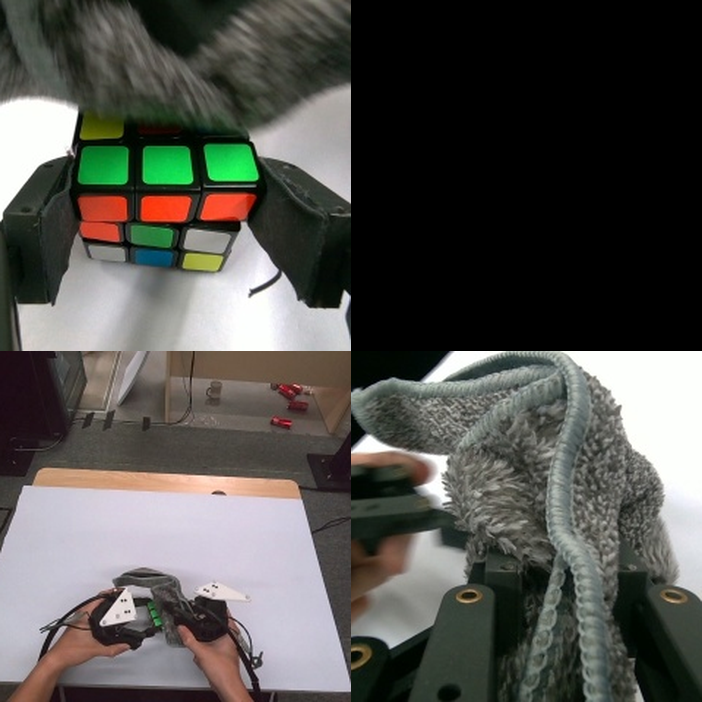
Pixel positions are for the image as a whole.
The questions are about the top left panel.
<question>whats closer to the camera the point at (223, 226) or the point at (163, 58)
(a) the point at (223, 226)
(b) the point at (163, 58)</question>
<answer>b</answer>
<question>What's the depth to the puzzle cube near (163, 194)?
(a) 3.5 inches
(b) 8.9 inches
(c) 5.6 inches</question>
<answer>a</answer>
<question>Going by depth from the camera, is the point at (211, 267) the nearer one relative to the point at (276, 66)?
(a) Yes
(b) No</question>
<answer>b</answer>
